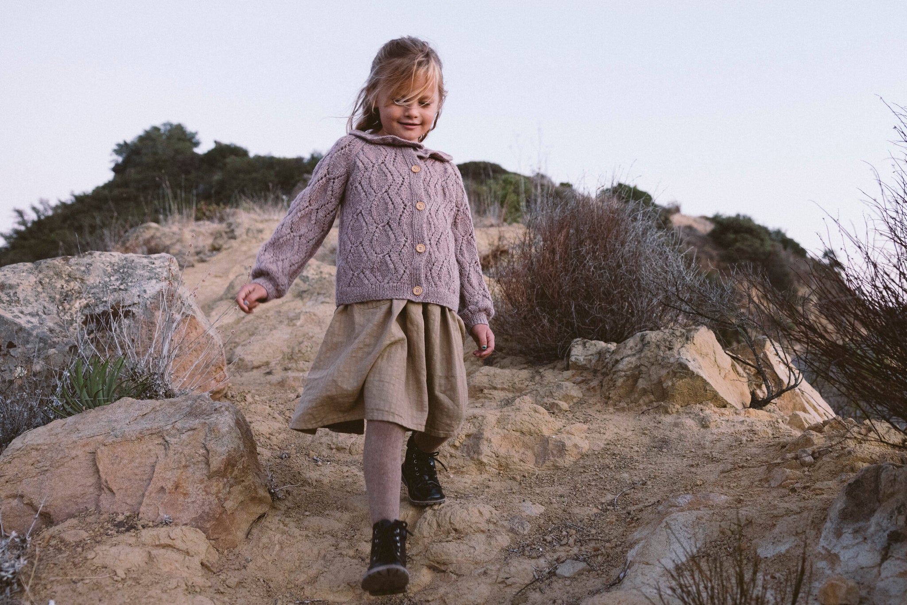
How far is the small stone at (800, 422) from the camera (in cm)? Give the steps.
Opposite edges: (791, 414), (817, 421)
True span ~ 14.2 cm
Apparent span = sqrt((817 - 791)**2 + (421 - 414)**2) = 27 px
Focal length ~ 660 px
Distance = focal length * true span / apparent span = 660 * 14.2 / 27 = 347.1 cm
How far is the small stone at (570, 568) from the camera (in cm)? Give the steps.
Opposite edges: (557, 567), (590, 569)
True span ~ 10.3 cm
Apparent span = sqrt((590 - 557)**2 + (569 - 567)**2) = 33 px
Distance = focal length * true span / apparent span = 660 * 10.3 / 33 = 206.0 cm
